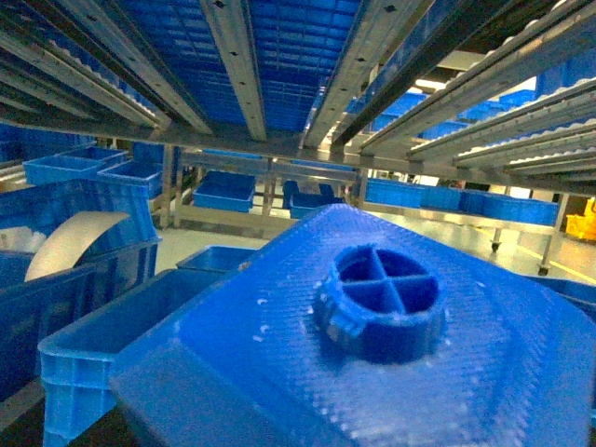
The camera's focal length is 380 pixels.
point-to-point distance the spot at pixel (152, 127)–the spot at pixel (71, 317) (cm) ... 60.4
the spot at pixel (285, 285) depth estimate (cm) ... 8.4
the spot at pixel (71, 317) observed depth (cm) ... 65.6
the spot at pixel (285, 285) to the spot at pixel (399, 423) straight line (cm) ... 3.6
